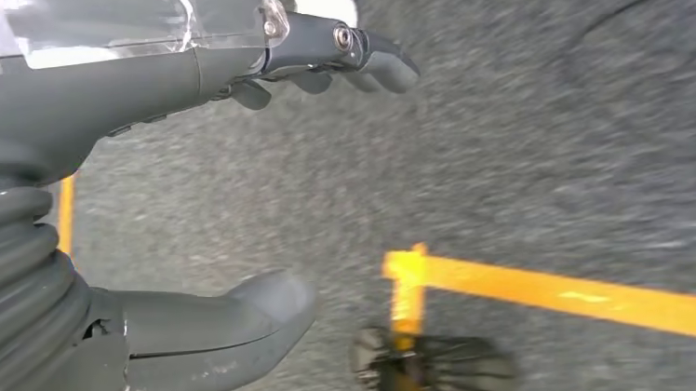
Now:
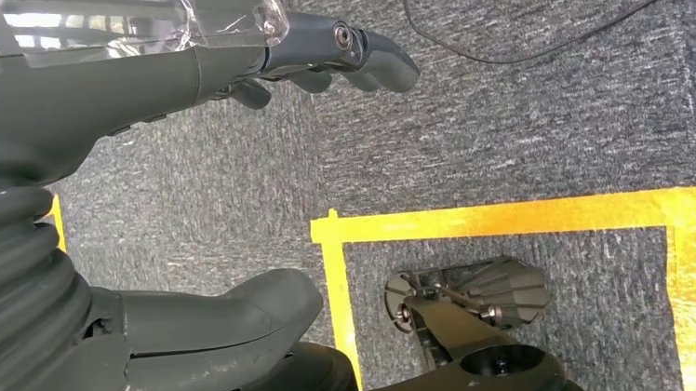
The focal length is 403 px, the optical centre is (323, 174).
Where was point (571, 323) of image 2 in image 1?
out of view
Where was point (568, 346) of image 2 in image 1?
out of view
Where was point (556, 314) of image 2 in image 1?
out of view
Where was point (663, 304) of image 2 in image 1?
out of view
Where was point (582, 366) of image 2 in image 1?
out of view
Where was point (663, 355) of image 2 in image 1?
out of view
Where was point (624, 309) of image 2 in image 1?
out of view
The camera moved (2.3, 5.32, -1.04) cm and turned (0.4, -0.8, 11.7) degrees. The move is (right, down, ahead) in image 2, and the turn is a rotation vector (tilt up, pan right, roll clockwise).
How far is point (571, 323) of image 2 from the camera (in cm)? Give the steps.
Same point in image 1: out of view, so can't triangulate
Depth by eye ≈ 46.7 cm
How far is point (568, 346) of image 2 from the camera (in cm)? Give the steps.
Same point in image 1: out of view, so can't triangulate
Depth by eye ≈ 46.9 cm
